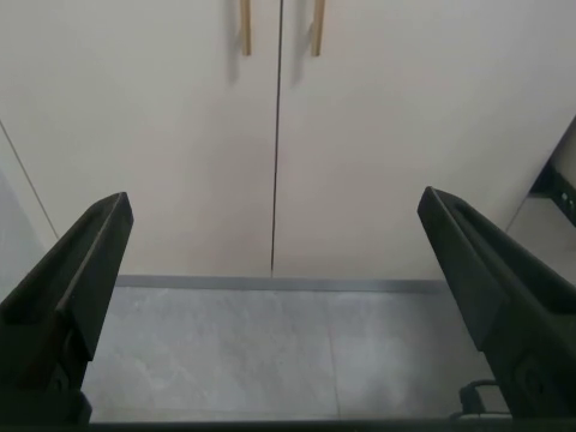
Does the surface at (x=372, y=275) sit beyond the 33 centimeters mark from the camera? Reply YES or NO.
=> YES
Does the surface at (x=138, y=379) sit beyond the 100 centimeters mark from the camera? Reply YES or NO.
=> NO
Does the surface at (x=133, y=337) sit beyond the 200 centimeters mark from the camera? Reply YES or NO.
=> NO
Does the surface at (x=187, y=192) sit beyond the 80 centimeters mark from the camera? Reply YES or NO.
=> NO
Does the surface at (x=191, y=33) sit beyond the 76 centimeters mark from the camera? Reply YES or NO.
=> NO
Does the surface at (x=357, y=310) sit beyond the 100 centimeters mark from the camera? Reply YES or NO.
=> NO
